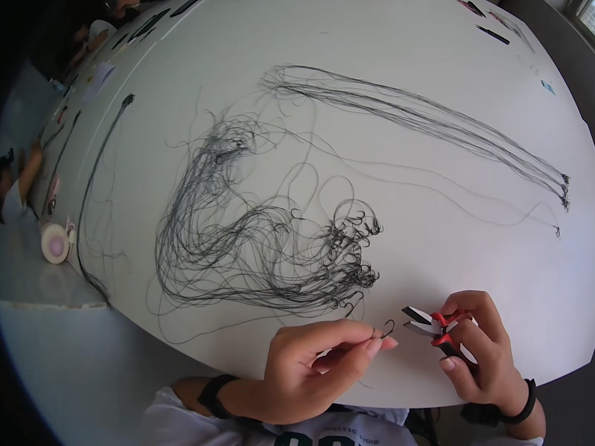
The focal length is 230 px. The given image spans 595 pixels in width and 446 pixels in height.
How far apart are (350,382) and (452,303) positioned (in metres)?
0.107

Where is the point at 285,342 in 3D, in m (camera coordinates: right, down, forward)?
(-0.010, 0.073, 0.128)

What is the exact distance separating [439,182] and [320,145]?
0.137m

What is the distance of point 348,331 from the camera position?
0.425ft

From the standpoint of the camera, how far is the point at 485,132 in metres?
0.209

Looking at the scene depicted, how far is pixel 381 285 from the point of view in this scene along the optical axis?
203 millimetres

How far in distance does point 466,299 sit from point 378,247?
0.323ft

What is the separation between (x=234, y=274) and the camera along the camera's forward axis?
0.230 metres

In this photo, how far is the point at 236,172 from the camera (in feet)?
0.817

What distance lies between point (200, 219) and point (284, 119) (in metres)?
0.152

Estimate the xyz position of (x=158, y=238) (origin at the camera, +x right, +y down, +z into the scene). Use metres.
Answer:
(-0.181, 0.018, 0.255)

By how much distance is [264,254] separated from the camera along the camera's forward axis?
228mm

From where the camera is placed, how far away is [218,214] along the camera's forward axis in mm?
244

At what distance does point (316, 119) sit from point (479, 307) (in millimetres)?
254

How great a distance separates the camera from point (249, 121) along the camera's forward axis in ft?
0.860

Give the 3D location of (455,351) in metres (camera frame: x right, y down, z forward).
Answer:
(0.118, 0.102, 0.125)

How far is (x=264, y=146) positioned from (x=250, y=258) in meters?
0.125

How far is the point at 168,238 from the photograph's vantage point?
252 millimetres
